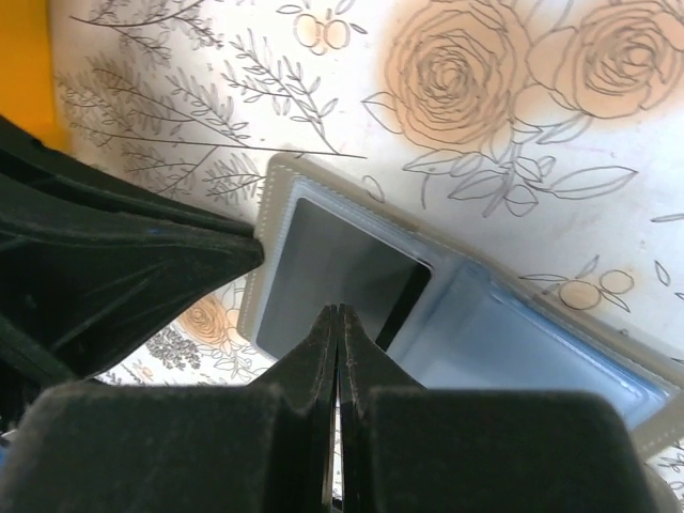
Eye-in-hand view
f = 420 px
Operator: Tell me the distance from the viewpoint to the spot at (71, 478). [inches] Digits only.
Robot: 1.2
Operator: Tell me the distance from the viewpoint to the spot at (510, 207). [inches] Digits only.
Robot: 5.1
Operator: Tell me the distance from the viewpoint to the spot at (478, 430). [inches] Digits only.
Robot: 1.2
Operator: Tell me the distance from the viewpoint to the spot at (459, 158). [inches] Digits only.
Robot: 5.1
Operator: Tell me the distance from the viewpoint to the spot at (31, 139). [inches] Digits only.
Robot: 5.0
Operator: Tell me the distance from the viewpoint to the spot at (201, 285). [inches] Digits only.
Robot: 6.5
